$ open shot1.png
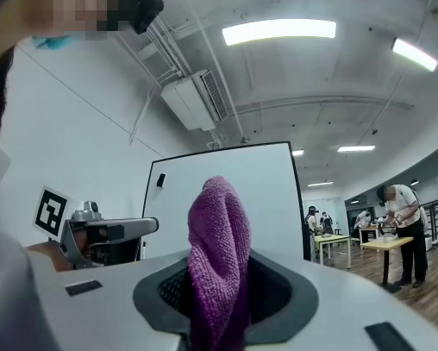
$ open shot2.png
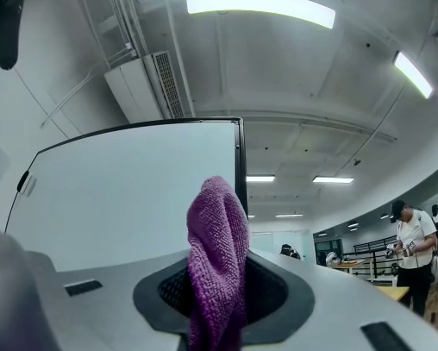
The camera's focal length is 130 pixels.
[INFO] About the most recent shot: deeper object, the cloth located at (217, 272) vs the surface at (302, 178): the surface at (302, 178)
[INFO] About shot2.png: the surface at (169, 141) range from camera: 0.29 metres
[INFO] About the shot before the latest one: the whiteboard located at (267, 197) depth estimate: 0.76 metres
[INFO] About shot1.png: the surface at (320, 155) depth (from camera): 4.14 metres
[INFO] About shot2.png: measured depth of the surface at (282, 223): 4.96 metres
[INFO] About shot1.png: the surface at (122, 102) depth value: 1.27 metres
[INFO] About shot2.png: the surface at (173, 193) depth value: 0.22 metres
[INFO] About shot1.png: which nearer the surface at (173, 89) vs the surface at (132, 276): the surface at (132, 276)
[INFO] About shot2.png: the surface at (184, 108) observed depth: 1.80 metres
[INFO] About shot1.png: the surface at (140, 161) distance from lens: 1.55 metres
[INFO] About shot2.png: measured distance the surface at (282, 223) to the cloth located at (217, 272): 5.93 metres
